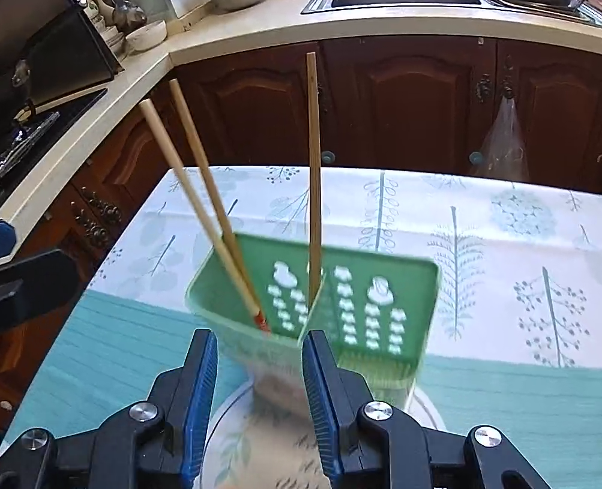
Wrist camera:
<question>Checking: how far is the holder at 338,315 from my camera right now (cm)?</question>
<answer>24.5 centimeters</answer>
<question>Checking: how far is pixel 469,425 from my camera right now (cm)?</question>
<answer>24.5 centimeters</answer>
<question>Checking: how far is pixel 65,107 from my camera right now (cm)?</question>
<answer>67.7 centimeters</answer>
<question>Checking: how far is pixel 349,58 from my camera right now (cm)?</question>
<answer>69.8 centimeters</answer>
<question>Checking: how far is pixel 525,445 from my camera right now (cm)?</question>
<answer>22.0 centimeters</answer>
